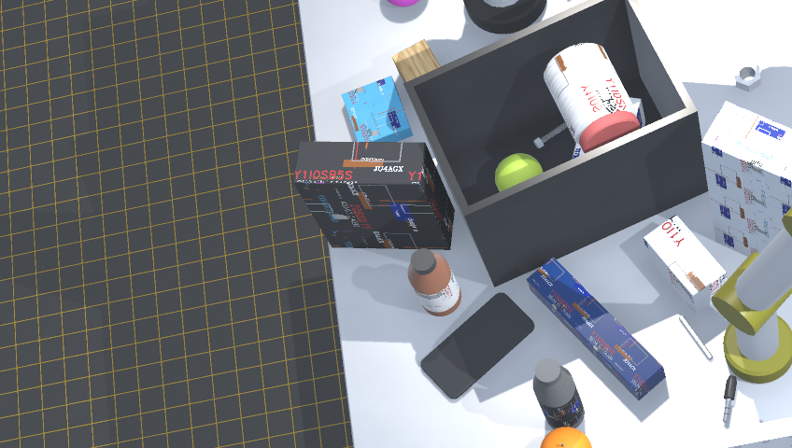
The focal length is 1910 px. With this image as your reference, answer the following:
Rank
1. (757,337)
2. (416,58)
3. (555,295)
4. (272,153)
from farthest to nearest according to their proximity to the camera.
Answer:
1. (272,153)
2. (416,58)
3. (555,295)
4. (757,337)

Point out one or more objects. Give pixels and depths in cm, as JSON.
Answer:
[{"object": "bottle", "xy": [558, 395], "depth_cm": 223.5}, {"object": "jar", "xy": [590, 95], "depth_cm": 227.2}]

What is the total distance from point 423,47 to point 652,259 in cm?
42.9

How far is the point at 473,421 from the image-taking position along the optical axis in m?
2.371

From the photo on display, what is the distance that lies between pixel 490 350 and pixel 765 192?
42.1 cm

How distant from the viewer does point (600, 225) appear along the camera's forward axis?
2.400m

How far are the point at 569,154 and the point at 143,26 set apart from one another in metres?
1.277

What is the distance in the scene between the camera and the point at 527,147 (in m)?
2.509

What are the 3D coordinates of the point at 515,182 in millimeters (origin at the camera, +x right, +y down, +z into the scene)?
(152, -53, 2430)

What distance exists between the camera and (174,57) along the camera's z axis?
3486 millimetres

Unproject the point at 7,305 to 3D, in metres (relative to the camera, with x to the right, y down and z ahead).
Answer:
(-0.681, 0.143, 3.344)

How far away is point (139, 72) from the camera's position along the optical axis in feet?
11.445

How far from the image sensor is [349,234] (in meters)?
2.464

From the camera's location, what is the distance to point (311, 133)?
335.8 centimetres

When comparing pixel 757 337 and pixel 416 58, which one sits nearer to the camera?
pixel 757 337

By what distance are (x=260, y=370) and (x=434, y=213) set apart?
0.895 meters

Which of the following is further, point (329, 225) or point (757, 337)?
point (329, 225)

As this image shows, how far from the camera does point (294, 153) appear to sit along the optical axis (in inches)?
131.86
